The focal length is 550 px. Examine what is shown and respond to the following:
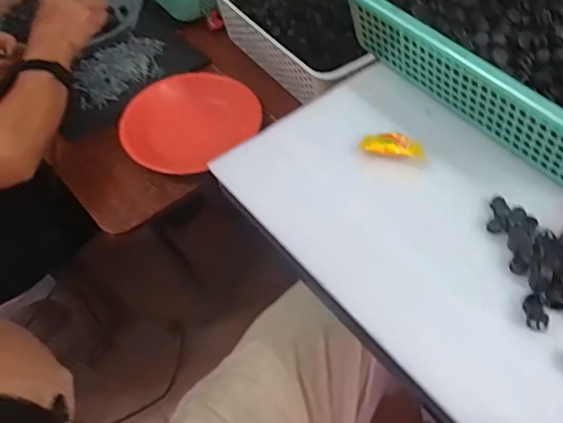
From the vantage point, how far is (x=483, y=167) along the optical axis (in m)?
0.490

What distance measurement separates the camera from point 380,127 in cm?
52.4

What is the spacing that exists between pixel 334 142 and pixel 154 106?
0.421m

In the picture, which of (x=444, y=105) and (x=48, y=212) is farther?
(x=48, y=212)

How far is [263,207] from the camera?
1.594 feet

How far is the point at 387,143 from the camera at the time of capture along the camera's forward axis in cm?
50.4

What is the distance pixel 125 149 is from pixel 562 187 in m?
0.601

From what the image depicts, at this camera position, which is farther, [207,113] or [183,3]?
[183,3]

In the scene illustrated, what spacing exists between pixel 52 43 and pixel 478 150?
0.637 metres

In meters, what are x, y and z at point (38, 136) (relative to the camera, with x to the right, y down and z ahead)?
(-0.293, -0.097, 0.746)

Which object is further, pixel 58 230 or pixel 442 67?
pixel 58 230

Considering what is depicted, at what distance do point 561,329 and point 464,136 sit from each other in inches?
8.16

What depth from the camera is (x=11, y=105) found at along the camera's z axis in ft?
2.429

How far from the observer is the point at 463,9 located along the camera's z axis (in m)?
0.501

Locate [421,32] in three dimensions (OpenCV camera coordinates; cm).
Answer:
(13.2, -17.0, 49.0)

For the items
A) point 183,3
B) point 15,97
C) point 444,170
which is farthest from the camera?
point 183,3

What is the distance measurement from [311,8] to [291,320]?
53.6cm

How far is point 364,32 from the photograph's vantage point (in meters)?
0.570

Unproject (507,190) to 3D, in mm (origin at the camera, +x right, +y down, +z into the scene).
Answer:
(206, -19, 469)

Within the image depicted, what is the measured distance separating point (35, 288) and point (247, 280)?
0.389 metres

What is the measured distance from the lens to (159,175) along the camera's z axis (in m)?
0.815

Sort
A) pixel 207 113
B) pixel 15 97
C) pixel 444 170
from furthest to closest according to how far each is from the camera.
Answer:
pixel 207 113 → pixel 15 97 → pixel 444 170

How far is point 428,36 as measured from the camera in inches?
19.18
